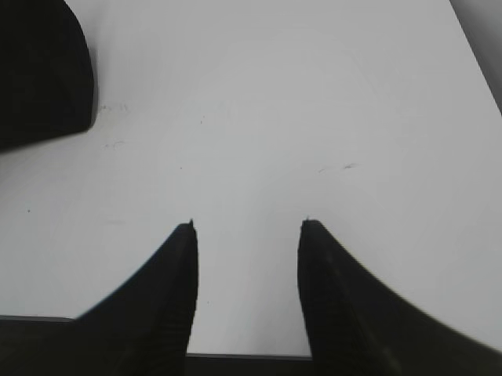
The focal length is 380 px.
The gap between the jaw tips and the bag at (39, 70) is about 32.7 centimetres.
